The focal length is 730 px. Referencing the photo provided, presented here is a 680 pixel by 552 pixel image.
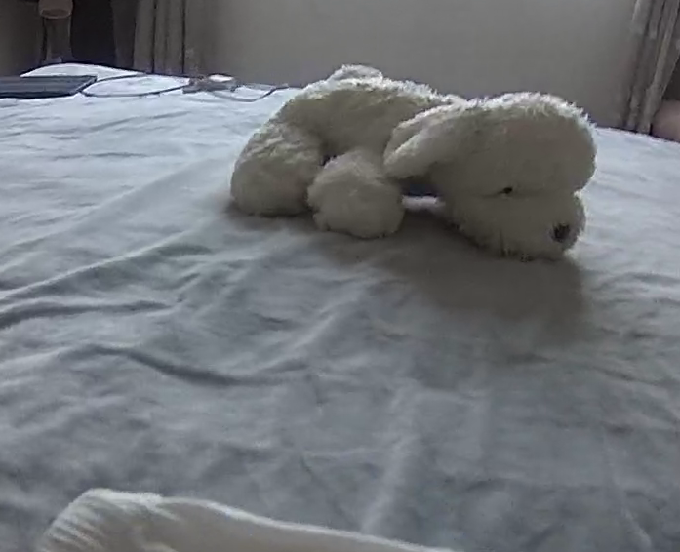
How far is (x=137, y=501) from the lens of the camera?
0.599 feet

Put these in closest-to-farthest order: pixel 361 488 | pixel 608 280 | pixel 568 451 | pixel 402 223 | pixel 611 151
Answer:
pixel 361 488
pixel 568 451
pixel 608 280
pixel 402 223
pixel 611 151

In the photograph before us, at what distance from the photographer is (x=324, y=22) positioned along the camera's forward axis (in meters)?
2.406

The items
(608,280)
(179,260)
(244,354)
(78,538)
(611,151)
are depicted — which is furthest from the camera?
(611,151)

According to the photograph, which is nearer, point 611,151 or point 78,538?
point 78,538

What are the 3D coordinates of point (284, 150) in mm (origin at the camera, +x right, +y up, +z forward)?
(-41, 96, 548)

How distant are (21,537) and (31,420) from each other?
0.213 feet

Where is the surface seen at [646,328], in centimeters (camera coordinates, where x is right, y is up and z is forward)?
(18.0, -2.5, 40.3)

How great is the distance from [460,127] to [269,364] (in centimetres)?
24.8

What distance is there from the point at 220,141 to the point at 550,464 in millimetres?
657

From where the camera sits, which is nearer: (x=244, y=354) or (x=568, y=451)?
(x=568, y=451)

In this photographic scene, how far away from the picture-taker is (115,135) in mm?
875

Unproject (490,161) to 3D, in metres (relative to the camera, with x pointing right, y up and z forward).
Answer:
(0.102, 0.080, 0.490)

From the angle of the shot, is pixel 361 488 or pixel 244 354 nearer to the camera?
pixel 361 488

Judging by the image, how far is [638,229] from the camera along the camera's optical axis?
24.84 inches

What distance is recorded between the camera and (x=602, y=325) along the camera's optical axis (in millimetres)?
397

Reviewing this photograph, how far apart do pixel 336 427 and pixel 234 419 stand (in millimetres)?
38

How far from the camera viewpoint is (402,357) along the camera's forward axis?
32.9 cm

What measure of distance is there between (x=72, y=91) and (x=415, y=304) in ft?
3.664

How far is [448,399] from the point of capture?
0.974ft

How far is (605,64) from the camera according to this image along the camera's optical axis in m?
2.284

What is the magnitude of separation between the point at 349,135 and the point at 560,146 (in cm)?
16.6

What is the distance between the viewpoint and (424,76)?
2403mm
